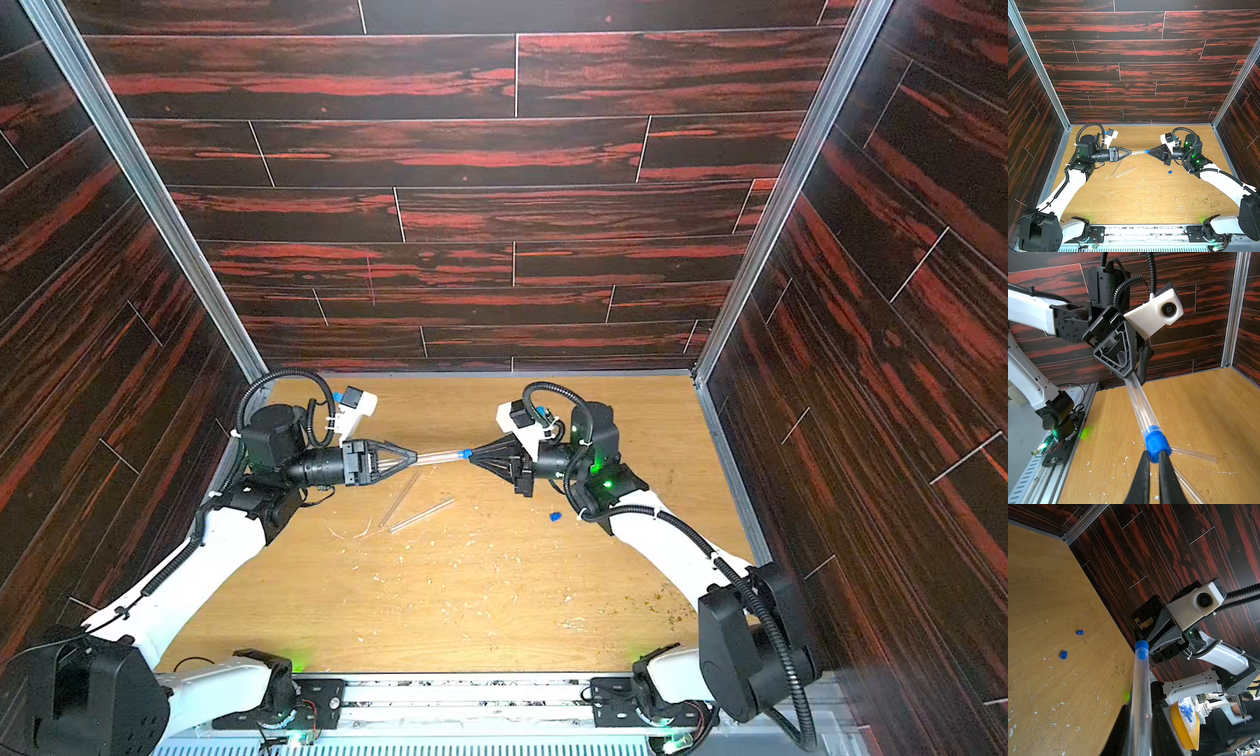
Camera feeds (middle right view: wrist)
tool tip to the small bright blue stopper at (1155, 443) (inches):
0.4
